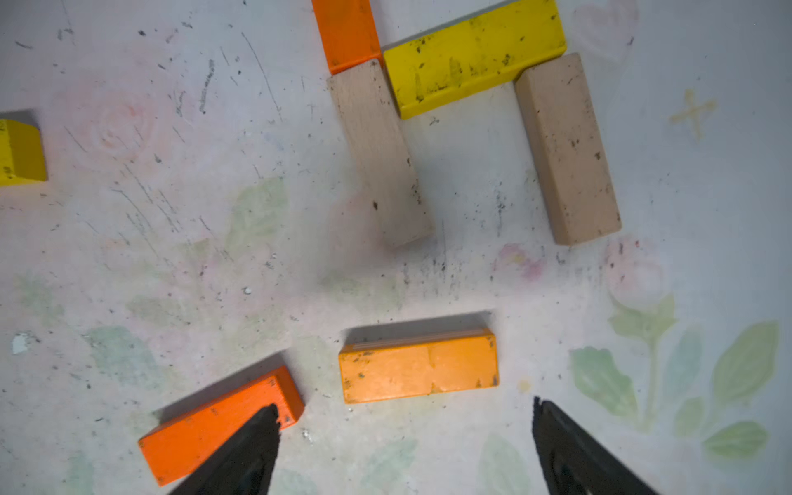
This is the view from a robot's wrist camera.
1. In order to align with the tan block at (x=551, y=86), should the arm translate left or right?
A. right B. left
A
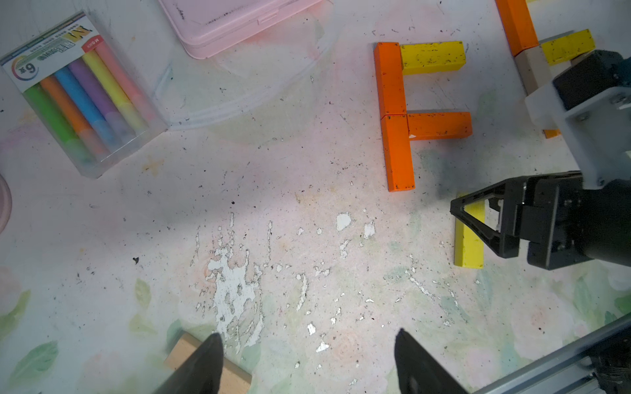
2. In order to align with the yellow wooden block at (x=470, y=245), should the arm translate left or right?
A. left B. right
B
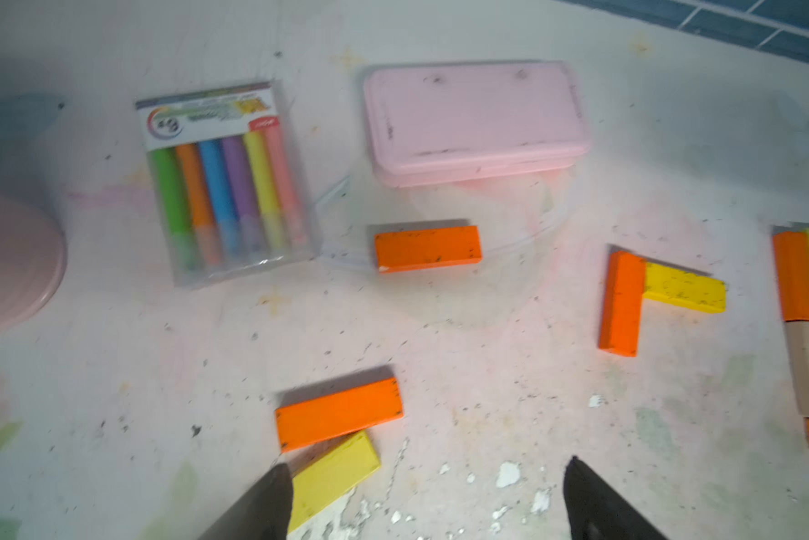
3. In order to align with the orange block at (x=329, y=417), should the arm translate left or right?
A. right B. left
B
